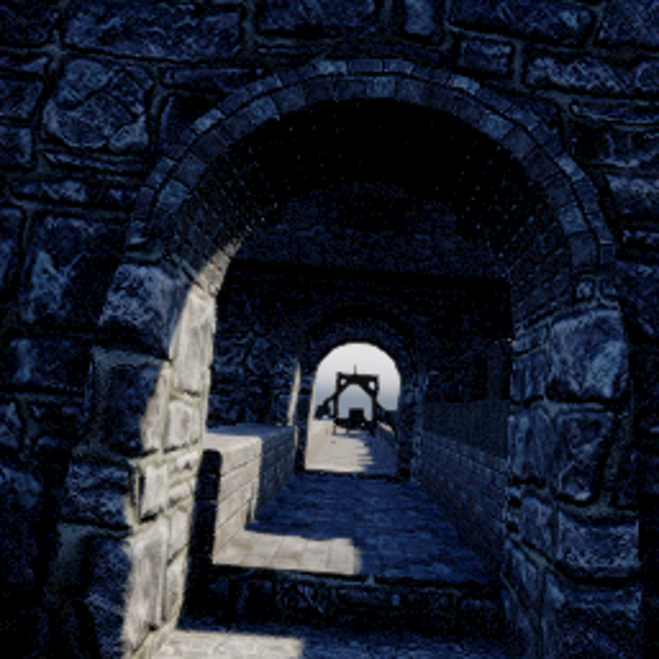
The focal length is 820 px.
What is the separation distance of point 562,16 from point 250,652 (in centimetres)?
536

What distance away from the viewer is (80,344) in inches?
224

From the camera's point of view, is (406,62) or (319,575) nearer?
(406,62)

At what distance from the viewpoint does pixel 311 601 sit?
7448 mm

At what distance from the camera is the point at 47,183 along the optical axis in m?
5.81

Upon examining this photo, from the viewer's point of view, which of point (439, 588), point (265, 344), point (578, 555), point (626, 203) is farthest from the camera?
point (265, 344)

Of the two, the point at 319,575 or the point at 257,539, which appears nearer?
the point at 319,575

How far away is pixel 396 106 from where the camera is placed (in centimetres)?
578

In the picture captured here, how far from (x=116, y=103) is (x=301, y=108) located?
1.31 metres

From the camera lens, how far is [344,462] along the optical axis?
29926 millimetres

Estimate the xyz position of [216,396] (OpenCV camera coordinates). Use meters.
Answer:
(-2.36, 1.40, 17.55)

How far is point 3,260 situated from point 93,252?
2.02 ft

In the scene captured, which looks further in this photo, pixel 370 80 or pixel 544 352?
pixel 544 352

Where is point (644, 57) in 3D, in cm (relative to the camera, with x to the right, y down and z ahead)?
(227, -196, 576)

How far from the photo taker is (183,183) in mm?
5675

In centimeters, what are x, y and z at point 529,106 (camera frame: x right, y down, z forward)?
(143, -159, 575)

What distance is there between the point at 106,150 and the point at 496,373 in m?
7.92

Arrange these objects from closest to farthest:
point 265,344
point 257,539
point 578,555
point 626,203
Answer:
point 578,555 < point 626,203 < point 257,539 < point 265,344

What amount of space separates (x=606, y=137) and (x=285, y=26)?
2415mm

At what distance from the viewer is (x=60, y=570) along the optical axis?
5306mm

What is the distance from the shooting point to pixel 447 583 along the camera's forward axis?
7.42 m

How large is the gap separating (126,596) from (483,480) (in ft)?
15.2

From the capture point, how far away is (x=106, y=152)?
5.82 meters
